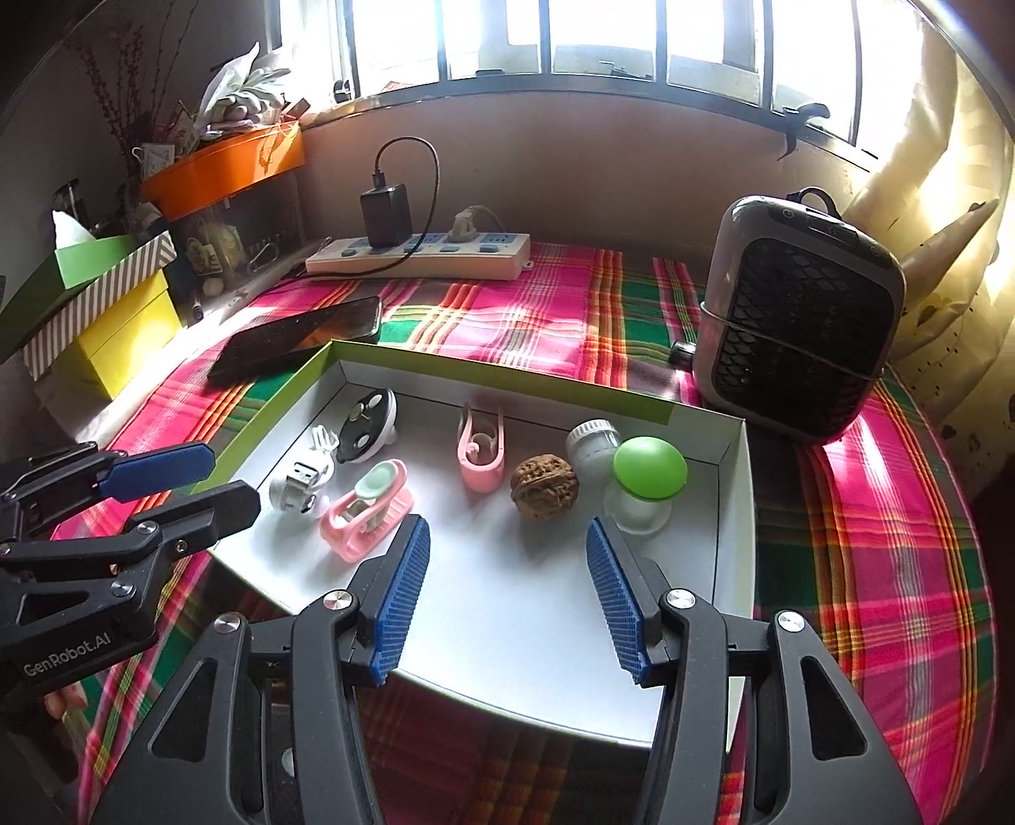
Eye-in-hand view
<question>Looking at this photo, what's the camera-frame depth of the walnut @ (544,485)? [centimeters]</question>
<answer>About 16.0 cm.</answer>
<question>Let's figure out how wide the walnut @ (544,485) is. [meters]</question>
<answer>Best guess: 0.029 m.</answer>
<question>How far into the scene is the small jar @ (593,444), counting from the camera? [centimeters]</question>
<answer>It's roughly 16.9 cm from the lens.</answer>
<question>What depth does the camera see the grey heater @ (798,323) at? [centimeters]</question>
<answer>Roughly 15.2 cm.</answer>
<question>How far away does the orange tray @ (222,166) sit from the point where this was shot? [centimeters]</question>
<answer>I'd estimate 30.3 cm.</answer>
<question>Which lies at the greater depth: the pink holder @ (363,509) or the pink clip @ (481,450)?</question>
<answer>The pink clip is more distant.</answer>
